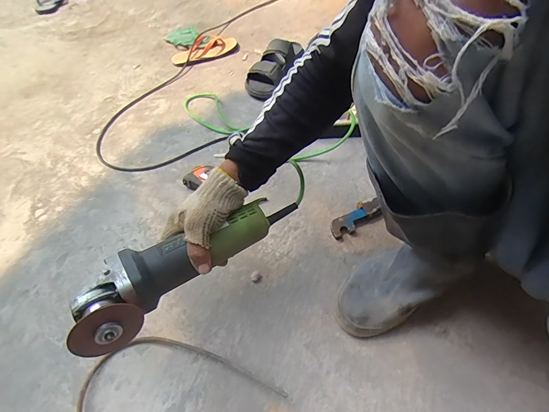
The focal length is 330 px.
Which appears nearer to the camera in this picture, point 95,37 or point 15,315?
point 15,315

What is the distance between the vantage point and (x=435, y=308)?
510 mm

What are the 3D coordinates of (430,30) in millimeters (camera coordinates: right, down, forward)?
(87, -98, 186)

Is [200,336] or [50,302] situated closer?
[200,336]

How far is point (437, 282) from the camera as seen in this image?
0.482 m

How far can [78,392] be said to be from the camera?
0.478 metres

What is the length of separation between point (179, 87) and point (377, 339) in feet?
2.851

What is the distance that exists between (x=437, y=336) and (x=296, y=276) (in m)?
0.231

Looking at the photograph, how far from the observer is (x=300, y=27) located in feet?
3.927

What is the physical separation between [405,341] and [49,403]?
20.41 inches

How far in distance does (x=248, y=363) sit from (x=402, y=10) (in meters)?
0.464

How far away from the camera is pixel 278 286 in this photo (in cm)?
56.7

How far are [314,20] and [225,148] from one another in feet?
2.364

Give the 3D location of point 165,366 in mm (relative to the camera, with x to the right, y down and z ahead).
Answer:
(-162, 237, 495)

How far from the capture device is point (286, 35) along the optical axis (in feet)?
3.878

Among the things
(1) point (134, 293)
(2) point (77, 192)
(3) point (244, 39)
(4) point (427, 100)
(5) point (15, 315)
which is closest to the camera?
(4) point (427, 100)

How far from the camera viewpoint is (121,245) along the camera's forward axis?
2.112ft

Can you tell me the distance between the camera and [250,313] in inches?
21.20

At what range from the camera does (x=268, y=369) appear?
0.479 m

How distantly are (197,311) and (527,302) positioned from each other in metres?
0.509

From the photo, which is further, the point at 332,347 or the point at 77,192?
the point at 77,192

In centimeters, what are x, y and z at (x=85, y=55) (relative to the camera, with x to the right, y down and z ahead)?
(-63.6, -50.3, 112.0)

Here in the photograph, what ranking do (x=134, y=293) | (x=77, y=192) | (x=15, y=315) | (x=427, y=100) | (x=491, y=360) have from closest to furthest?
(x=427, y=100)
(x=134, y=293)
(x=491, y=360)
(x=15, y=315)
(x=77, y=192)
